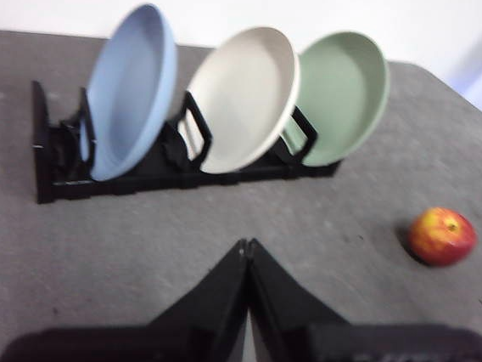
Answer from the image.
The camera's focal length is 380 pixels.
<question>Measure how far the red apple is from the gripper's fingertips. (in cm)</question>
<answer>42.2</answer>
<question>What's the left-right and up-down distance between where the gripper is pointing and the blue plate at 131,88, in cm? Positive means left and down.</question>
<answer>(13.6, -0.6)</answer>
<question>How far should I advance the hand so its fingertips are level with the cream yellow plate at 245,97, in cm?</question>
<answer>40.1</answer>
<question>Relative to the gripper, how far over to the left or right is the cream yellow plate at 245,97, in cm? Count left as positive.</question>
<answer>0.2</answer>
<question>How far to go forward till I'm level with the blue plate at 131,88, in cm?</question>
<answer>34.8</answer>
